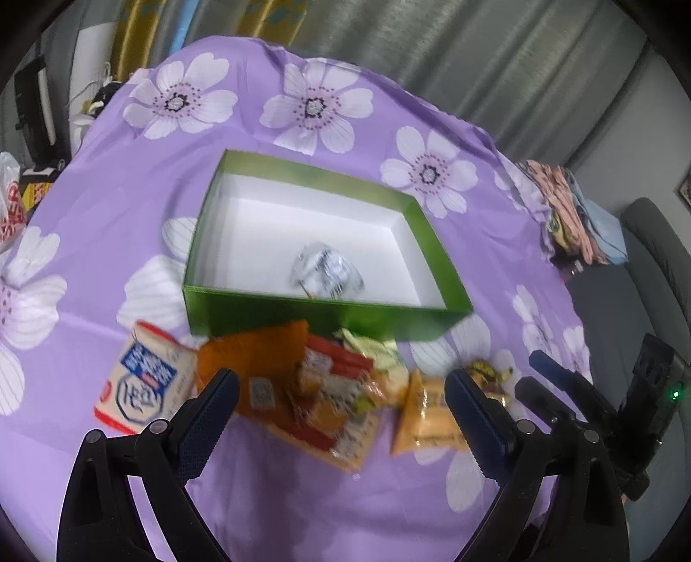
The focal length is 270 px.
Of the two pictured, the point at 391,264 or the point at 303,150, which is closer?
the point at 391,264

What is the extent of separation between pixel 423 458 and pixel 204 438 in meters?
0.21

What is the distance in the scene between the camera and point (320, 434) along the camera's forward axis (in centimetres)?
16.9

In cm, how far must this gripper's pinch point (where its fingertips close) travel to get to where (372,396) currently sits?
8.2

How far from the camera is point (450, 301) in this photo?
0.29 meters

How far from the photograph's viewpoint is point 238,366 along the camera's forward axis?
0.15 metres

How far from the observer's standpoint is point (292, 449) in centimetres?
17.7

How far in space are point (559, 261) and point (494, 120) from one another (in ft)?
2.18

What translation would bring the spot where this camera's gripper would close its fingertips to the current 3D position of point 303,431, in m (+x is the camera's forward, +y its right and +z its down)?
(0.038, -0.028, 0.060)

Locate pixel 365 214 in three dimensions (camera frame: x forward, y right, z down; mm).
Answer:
(376, 32, -119)

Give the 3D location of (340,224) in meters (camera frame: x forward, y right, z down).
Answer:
(0.366, -0.003, -0.100)

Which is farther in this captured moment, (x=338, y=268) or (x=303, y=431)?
(x=338, y=268)

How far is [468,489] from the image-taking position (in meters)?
0.20

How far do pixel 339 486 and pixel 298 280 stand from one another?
194mm

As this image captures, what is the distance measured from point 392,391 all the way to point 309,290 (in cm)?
12.0

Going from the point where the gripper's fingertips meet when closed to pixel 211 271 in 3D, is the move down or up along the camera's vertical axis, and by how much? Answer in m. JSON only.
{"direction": "up", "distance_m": 0.059}

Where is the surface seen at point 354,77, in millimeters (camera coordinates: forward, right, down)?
(415, 24, -453)

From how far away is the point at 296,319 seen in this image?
7.91 inches

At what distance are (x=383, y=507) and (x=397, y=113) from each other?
0.65 m

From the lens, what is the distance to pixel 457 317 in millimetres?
261

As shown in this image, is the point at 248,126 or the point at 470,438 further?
the point at 248,126

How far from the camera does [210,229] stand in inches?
9.84

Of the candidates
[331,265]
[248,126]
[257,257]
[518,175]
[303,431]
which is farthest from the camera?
[518,175]

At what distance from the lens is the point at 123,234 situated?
206 millimetres

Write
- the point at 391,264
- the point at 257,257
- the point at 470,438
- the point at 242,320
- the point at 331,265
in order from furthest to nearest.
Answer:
the point at 391,264 > the point at 257,257 > the point at 331,265 > the point at 242,320 > the point at 470,438

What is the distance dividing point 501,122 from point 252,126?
103.9 cm

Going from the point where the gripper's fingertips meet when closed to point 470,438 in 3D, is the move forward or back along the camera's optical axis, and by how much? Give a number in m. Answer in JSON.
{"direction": "back", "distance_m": 0.052}
